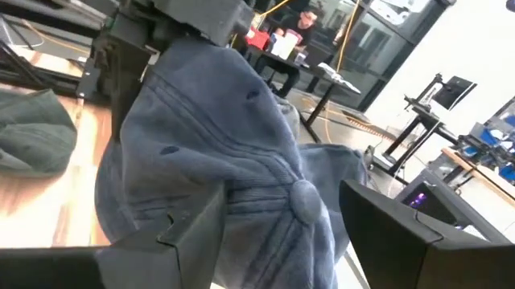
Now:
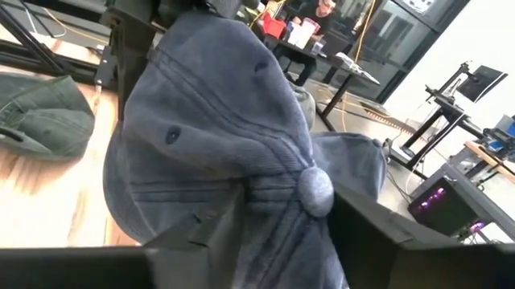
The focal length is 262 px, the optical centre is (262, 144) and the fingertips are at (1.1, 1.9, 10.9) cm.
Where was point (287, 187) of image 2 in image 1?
[280, 198]
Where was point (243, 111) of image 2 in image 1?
[236, 134]
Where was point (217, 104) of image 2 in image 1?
[212, 128]
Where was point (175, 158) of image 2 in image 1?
[170, 178]
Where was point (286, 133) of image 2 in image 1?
[277, 152]
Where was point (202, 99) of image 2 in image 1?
[197, 122]
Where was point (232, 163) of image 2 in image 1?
[226, 178]
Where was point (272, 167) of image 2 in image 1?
[265, 180]
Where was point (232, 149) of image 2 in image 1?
[225, 167]
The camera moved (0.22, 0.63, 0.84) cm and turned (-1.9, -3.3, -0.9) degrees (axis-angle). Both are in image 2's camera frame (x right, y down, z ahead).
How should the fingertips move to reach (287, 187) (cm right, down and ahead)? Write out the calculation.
Match in image 1: (280, 198)
Lens distortion: small
Corrected for the turn = (280, 198) rotated by (1.9, 3.3, 0.9) degrees = (294, 190)
Shift in x = 294 - 287 = 7 px, too small to triangulate
Depth ~ 10.3 cm
Right of the camera = (x - centre x) * depth / focal length = (287 - 262) * 10.3 / 262 = 1.0 cm
Down from the camera = (y - centre y) * depth / focal length = (187 - 144) * 10.3 / 262 = 1.7 cm
Offset = (right, down, depth) - fingertips = (1.0, 1.7, 10.3) - (1.1, 1.9, 10.9) = (-0.1, -0.2, -0.6) cm
Between the fingers? yes
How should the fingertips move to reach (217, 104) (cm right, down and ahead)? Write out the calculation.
Match in image 1: (212, 128)
Lens distortion: small
Corrected for the turn = (212, 128) rotated by (1.9, 3.3, 0.9) degrees = (228, 119)
Shift in y = 119 - 104 = 15 px
Pixels from centre = 119 - 144 = -25 px
Depth = (focal length * move down - pixels from centre * move ahead) / shift = (262 * 0.63 - (-25) * 0.84) / 15 = (165.06 - (-21)) / 15 = 186.06 / 15 = 12.4 cm
Right of the camera = (x - centre x) * depth / focal length = (217 - 262) * 12.4 / 262 = -2.1 cm
Down from the camera = (y - centre y) * depth / focal length = (104 - 144) * 12.4 / 262 = -1.9 cm
Offset = (right, down, depth) - fingertips = (-2.1, -1.9, 12.4) - (1.1, 1.9, 10.9) = (-3.2, -3.8, 1.5) cm
Between the fingers? no
